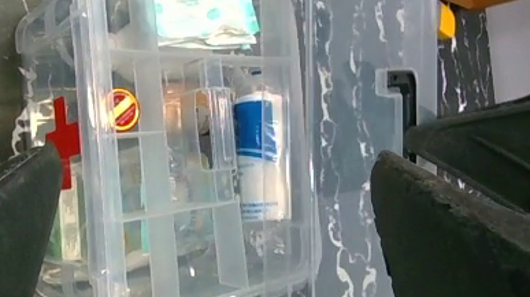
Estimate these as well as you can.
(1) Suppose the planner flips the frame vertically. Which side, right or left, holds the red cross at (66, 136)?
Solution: left
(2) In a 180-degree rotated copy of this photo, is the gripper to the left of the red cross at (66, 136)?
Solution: yes
